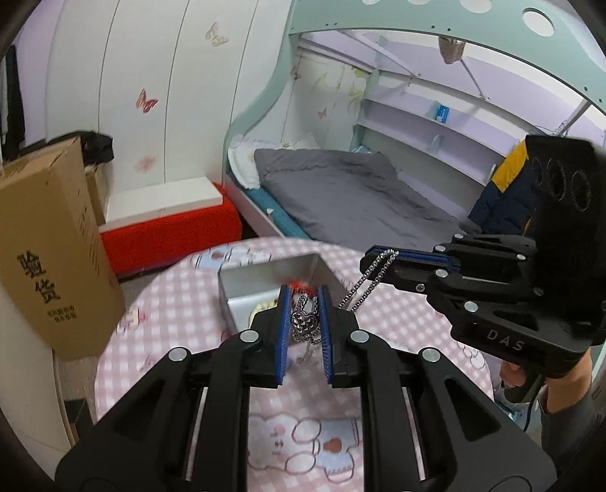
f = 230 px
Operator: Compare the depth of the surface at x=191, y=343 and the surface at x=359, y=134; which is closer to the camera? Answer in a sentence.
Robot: Of the surface at x=191, y=343 and the surface at x=359, y=134, the camera is closer to the surface at x=191, y=343.
